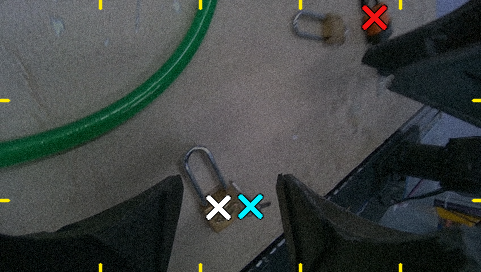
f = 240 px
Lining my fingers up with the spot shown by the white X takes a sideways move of 12 millimetres to the left.
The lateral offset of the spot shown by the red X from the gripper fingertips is 180 millimetres to the right.
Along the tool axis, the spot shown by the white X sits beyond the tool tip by 8 millimetres.
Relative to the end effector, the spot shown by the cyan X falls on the right.
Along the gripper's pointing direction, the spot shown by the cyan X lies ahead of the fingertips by 25 millimetres.
